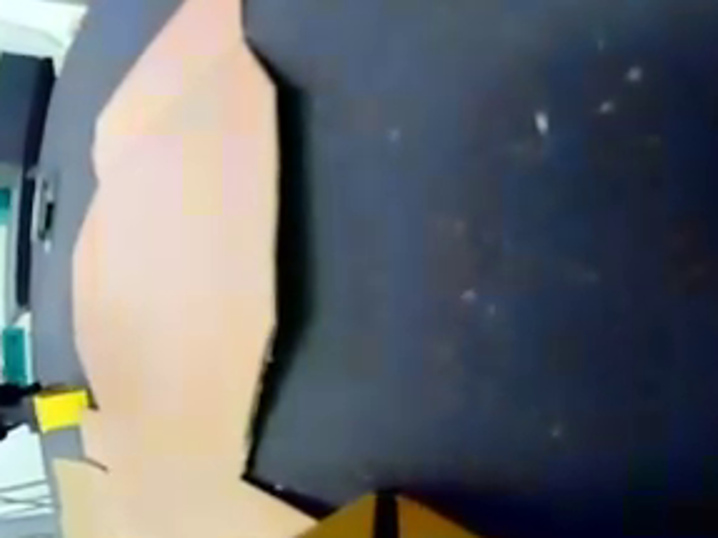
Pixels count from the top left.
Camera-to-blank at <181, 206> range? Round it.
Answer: 18 cm.
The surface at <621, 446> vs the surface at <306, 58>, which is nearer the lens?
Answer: The surface at <621, 446>.
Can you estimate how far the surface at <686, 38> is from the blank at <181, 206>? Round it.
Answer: 17 cm.
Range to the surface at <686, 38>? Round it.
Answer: 6 cm.
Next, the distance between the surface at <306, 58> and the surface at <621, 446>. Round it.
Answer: 11 cm.
